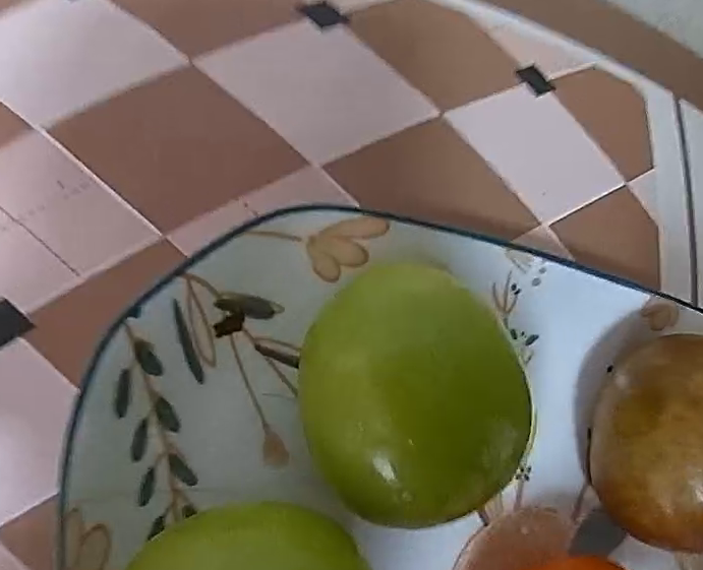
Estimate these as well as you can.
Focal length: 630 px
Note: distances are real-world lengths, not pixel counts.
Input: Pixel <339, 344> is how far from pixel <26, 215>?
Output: About 3.9 inches.
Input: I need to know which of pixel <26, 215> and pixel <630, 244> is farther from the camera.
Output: Pixel <630, 244>.
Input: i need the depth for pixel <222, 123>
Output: About 7.2 inches.
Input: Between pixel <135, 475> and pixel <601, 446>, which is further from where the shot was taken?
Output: Pixel <601, 446>.
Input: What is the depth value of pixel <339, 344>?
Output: About 5.2 inches.
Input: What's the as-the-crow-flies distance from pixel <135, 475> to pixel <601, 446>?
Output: About 5.2 inches.
